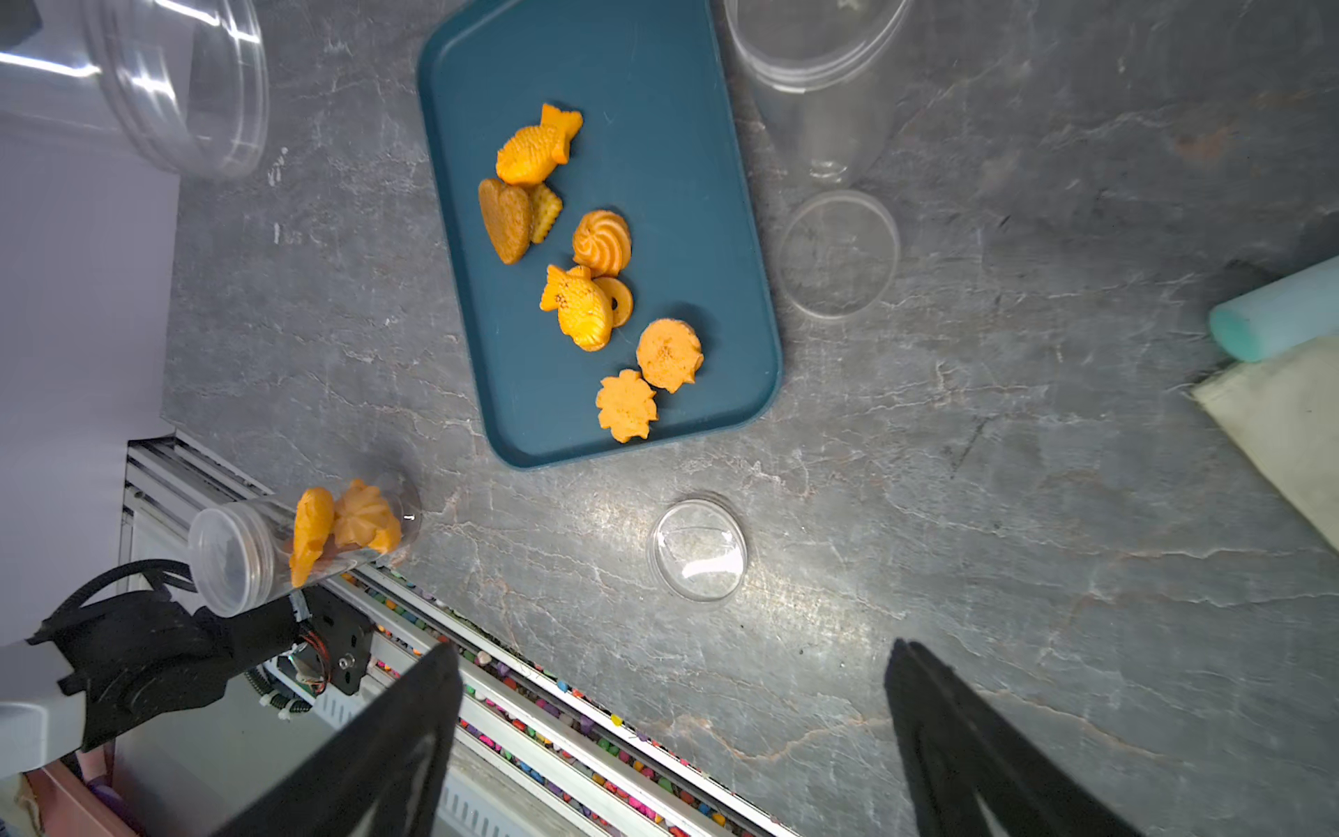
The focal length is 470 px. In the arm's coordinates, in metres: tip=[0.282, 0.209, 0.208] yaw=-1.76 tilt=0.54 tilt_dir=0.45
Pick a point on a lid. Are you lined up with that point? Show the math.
Lid: pixel (694, 545)
Going straight down, the gripper lands at: (788, 486)
Error right in the picture ≈ -0.059 m
Error up in the picture ≈ -0.041 m
Picture right, in the arm's axes = (cos(yaw), sin(yaw)) = (cos(-1.76), sin(-1.76)) = (-0.188, -0.982)
Picture up, in the arm's axes = (-sin(yaw), cos(yaw)) = (0.982, -0.188)
Move = error right * picture right + error up * picture up = -0.059 * (-0.188, -0.982) + (-0.041) * (0.982, -0.188) = (-0.029, 0.066) m
New position = tip + move = (0.282, 0.209) + (-0.029, 0.066) = (0.253, 0.275) m
Distance to move = sqrt((-0.029)^2 + 0.066^2) = 0.072 m
Lined up (within 0.02 m)? 0.072 >= 0.02, so no
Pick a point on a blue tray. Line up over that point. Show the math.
Blue tray: pixel (621, 59)
Going straight down, the gripper lands at: (788, 486)
Error right in the picture ≈ -0.108 m
Error up in the picture ≈ 0.250 m
Picture right, in the arm's axes = (cos(yaw), sin(yaw)) = (cos(-1.76), sin(-1.76)) = (-0.188, -0.982)
Picture up, in the arm's axes = (-sin(yaw), cos(yaw)) = (0.982, -0.188)
Move = error right * picture right + error up * picture up = -0.108 * (-0.188, -0.982) + 0.250 * (0.982, -0.188) = (0.266, 0.059) m
New position = tip + move = (0.282, 0.209) + (0.266, 0.059) = (0.548, 0.268) m
Distance to move = sqrt(0.266^2 + 0.059^2) = 0.272 m
Lined up already (within 0.02 m)? 0.272 >= 0.02, so no
